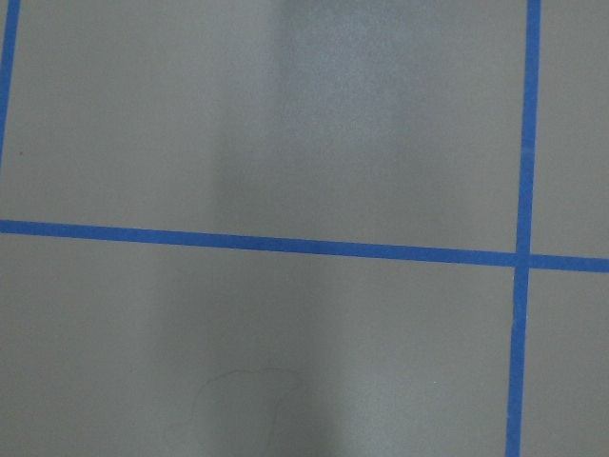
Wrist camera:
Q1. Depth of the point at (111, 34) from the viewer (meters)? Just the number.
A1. 0.336

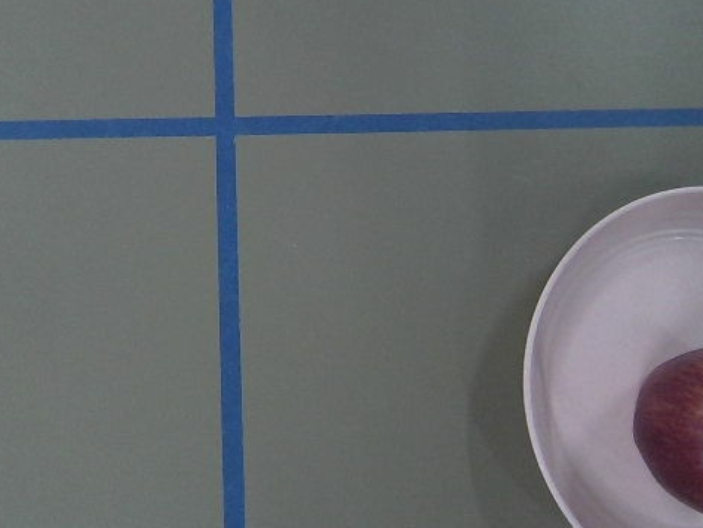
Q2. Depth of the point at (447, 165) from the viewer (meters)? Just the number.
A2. 0.375

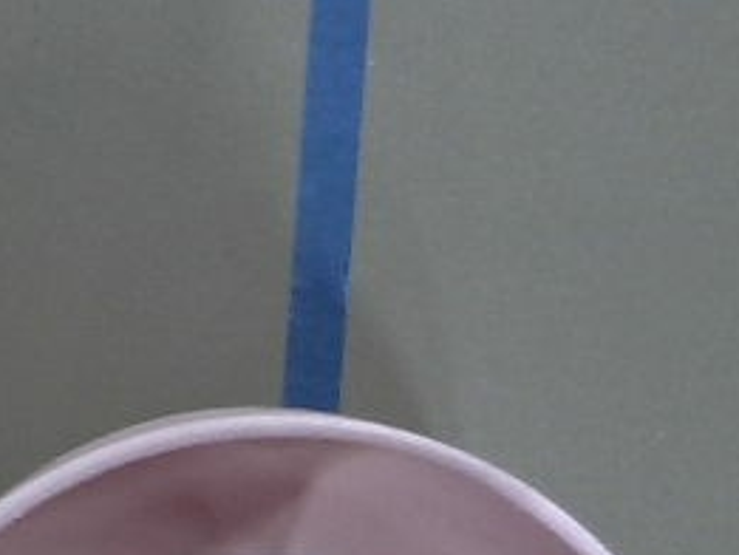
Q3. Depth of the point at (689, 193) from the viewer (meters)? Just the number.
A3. 0.236

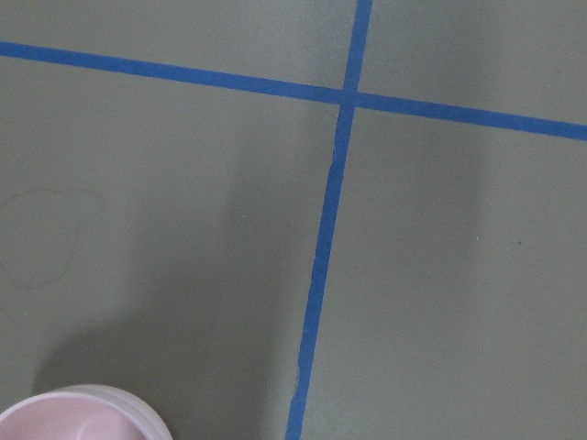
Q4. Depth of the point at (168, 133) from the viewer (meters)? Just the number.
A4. 0.290

